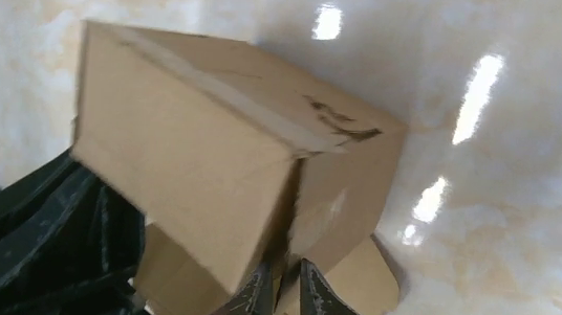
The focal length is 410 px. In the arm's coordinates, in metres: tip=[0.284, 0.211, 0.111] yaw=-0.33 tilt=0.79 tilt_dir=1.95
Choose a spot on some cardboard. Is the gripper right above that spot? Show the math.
Cardboard: at (251, 158)
Where the gripper would land: (327, 244)
Gap right in the picture ~ -0.007 m
Gap up in the picture ~ 0.041 m
Picture right, in the arm's axes = (cos(yaw), sin(yaw)) = (cos(-0.33), sin(-0.33)) = (0.946, -0.324)
Picture up, in the arm's axes = (-sin(yaw), cos(yaw)) = (0.324, 0.946)
Move = gap right * picture right + gap up * picture up = -0.007 * (0.946, -0.324) + 0.041 * (0.324, 0.946) = (0.007, 0.041) m
New position = tip + move = (0.284, 0.211) + (0.007, 0.041) = (0.291, 0.252) m
Distance to move = sqrt(0.007**2 + 0.041**2) = 0.042 m
Lined up (within 0.02 m)? 0.042 >= 0.02, so no
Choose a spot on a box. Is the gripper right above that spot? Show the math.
Box: at (181, 294)
Where the gripper would land: (327, 244)
Gap right in the picture ~ -0.144 m
Gap up in the picture ~ -0.086 m
Picture right, in the arm's axes = (cos(yaw), sin(yaw)) = (cos(-0.33), sin(-0.33)) = (0.946, -0.324)
Picture up, in the arm's axes = (-sin(yaw), cos(yaw)) = (0.324, 0.946)
Move = gap right * picture right + gap up * picture up = -0.144 * (0.946, -0.324) + (-0.086) * (0.324, 0.946) = (-0.164, -0.035) m
New position = tip + move = (0.284, 0.211) + (-0.164, -0.035) = (0.120, 0.176) m
Distance to move = sqrt((-0.164)**2 + (-0.035)**2) = 0.168 m
Lined up (within 0.02 m)? 0.168 >= 0.02, so no
